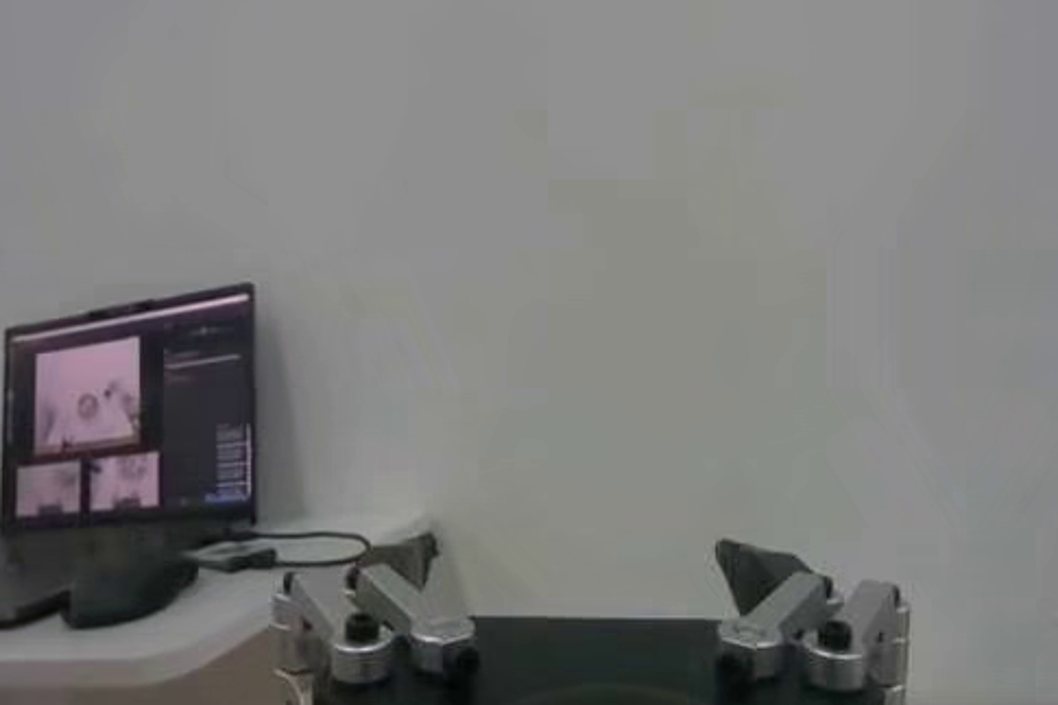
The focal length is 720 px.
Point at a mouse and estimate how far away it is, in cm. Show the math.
Pixel: (118, 592)
Opposite edges: (67, 603), (196, 577)
Size in the image = sqrt((196 - 67)**2 + (603 - 577)**2) = 132 px
True size ~ 8.4 cm
Depth = focal length * true size / size in the image = 720 * 8.4 / 132 = 45.8 cm
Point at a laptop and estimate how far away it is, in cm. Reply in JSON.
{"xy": [127, 437], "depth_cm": 75.5}
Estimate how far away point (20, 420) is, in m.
0.799
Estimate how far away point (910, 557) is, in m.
0.595
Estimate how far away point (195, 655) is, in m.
0.400
